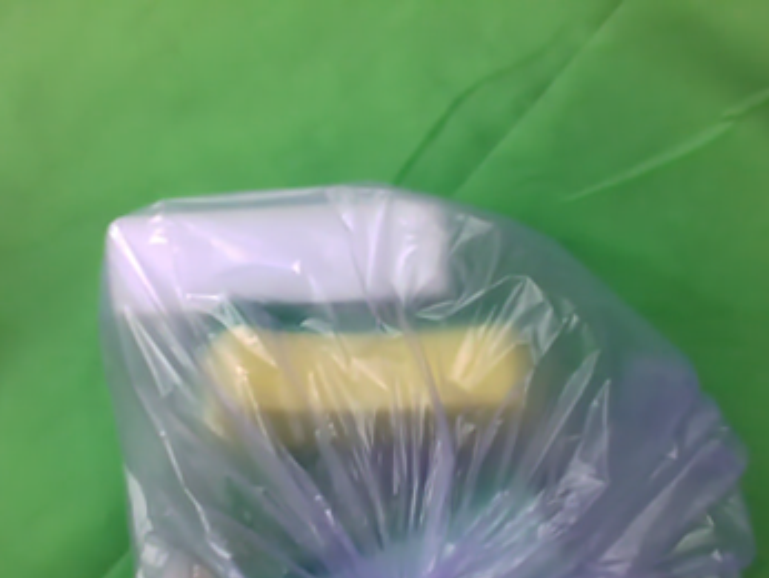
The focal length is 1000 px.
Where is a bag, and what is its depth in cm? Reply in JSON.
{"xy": [434, 454], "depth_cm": 27.1}
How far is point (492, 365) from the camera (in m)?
0.264
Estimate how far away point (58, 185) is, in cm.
36.0
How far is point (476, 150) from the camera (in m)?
0.369
